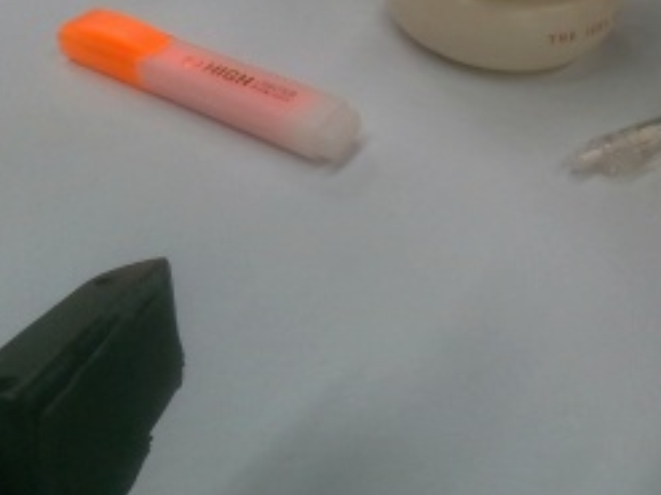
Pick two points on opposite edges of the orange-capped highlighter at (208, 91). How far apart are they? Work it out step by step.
Actual size ≈ 2.2 cm
Edge pixels: (200, 111), (223, 56)
Size in pixels = sqrt((223 - 200)^2 + (111 - 56)^2) = 60 px
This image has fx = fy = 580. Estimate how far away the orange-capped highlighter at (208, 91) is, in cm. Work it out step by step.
Distance from the camera = focal length * actual size / size in pixels = 580 * 2.2 / 60 = 21.3 cm
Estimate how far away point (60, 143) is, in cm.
19.5
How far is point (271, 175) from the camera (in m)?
0.193
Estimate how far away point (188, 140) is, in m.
0.201
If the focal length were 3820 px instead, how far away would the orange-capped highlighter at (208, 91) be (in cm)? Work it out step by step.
Distance from the camera = focal length * actual size / size in pixels = 3820 * 2.2 / 60 = 140.1 cm
